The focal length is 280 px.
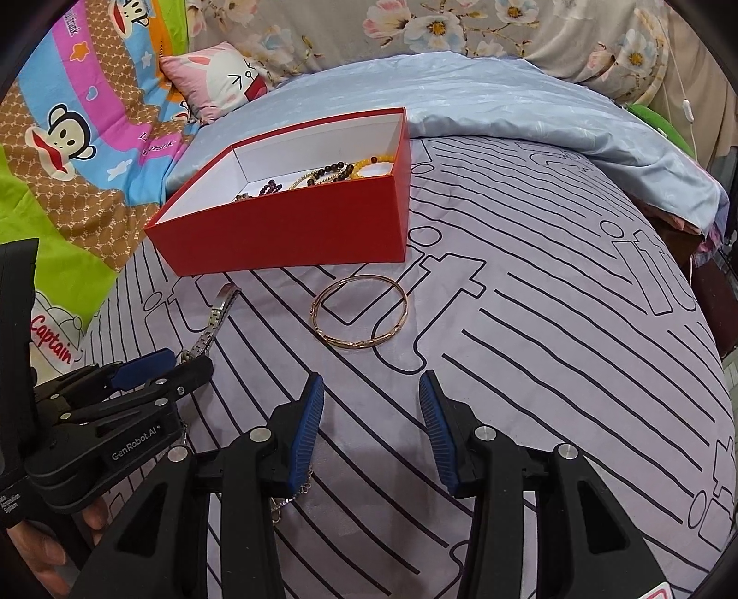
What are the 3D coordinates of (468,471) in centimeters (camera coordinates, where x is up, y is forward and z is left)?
(-4.3, 6.5, -2.6)

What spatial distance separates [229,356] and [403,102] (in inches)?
16.65

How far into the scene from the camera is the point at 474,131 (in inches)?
12.15

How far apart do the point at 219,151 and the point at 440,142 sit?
0.358 meters

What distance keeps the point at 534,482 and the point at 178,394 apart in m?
0.169

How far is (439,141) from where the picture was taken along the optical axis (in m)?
0.316

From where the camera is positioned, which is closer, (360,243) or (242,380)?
(242,380)

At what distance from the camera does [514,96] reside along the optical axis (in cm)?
37.9

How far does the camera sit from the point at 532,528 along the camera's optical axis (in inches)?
3.39

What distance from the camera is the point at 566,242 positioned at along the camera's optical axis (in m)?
0.180

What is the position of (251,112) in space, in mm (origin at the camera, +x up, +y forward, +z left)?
(517, 570, 313)

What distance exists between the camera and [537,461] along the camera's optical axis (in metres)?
0.066

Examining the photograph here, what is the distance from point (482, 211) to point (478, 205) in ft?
0.033

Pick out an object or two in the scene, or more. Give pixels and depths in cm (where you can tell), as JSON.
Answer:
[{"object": "gold bangle", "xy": [360, 313]}, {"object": "watch", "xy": [217, 317], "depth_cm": 19.2}, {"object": "red box", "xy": [295, 226], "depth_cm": 17.8}]

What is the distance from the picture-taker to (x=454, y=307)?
16.7cm

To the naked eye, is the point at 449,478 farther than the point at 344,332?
No

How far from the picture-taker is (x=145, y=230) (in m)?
0.192
